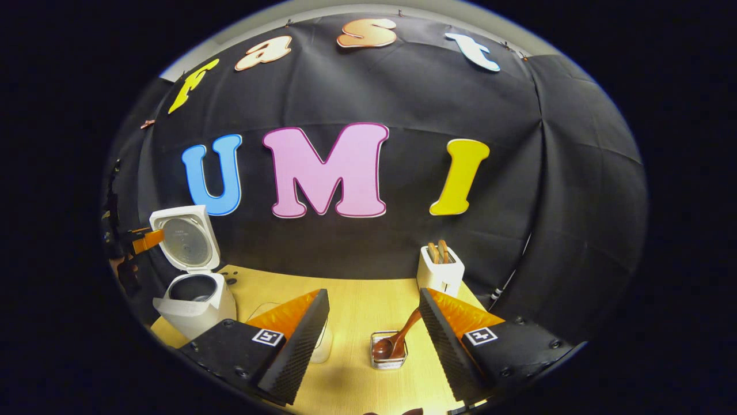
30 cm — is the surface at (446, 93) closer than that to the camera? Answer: nope
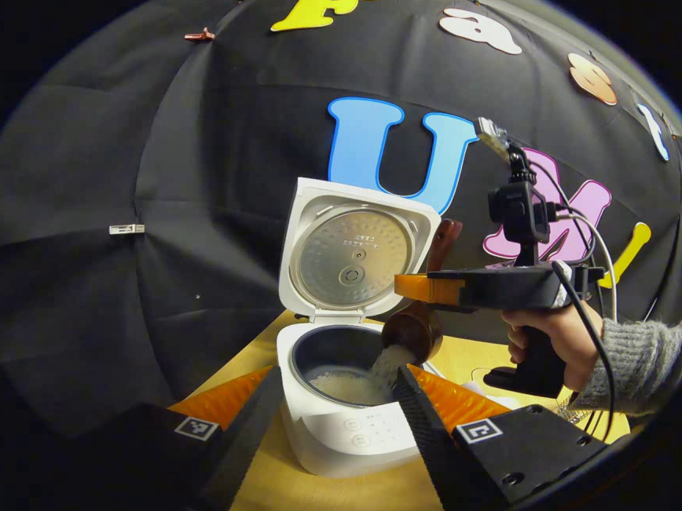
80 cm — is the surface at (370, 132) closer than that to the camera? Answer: yep
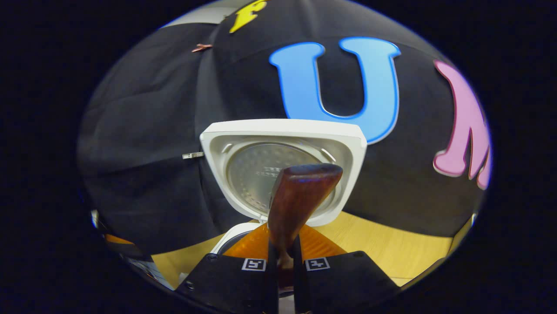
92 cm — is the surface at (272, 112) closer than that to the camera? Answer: yep
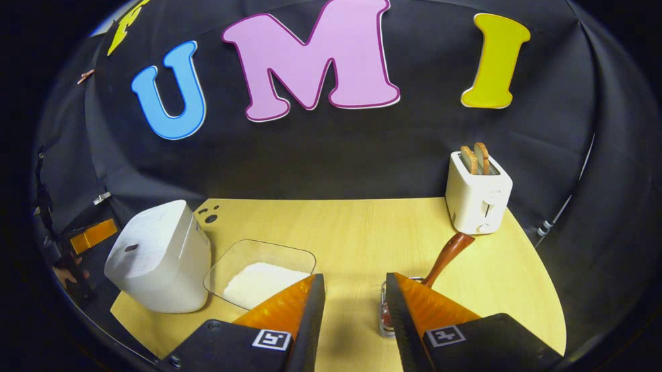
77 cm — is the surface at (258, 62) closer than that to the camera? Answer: yep
